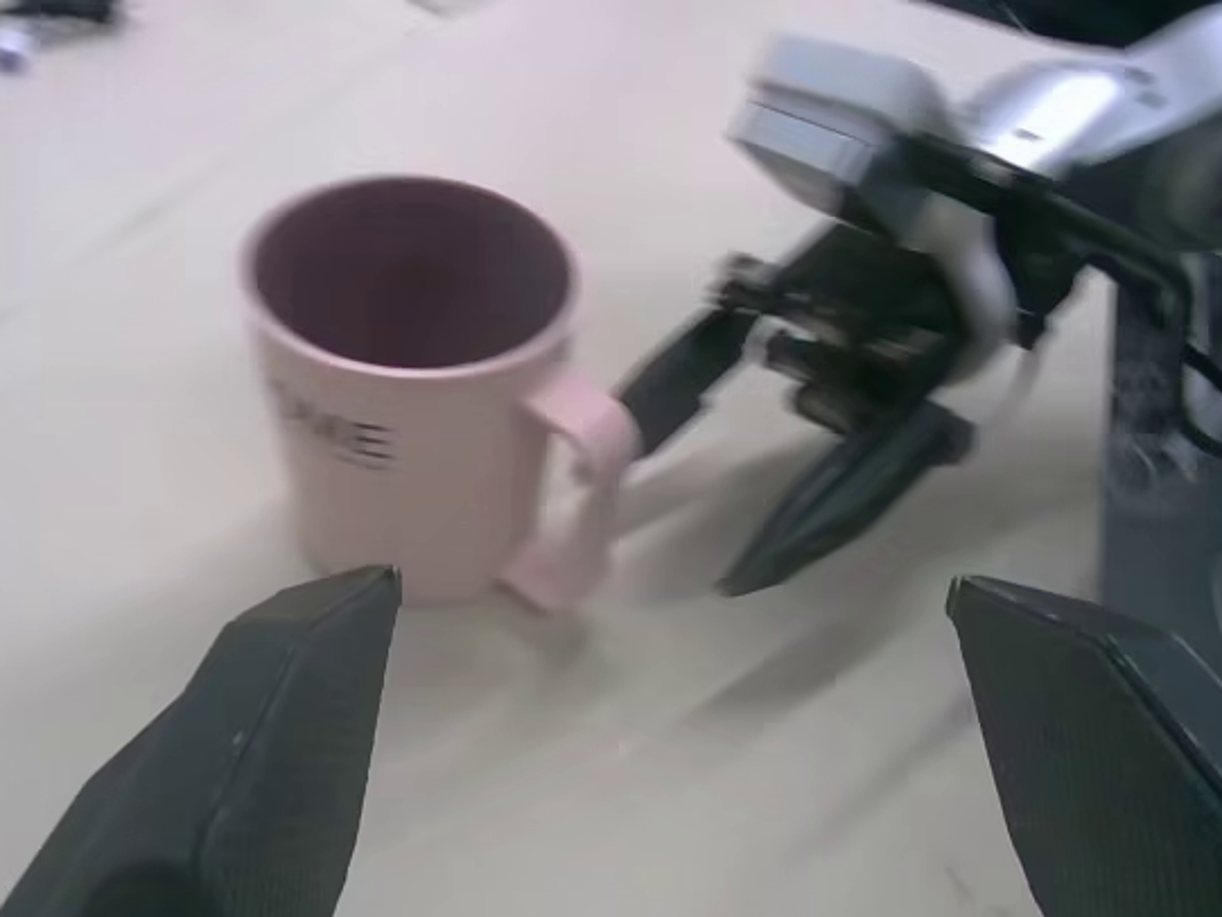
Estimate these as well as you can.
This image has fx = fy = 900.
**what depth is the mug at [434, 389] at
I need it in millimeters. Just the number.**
200

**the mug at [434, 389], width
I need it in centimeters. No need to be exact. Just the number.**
7

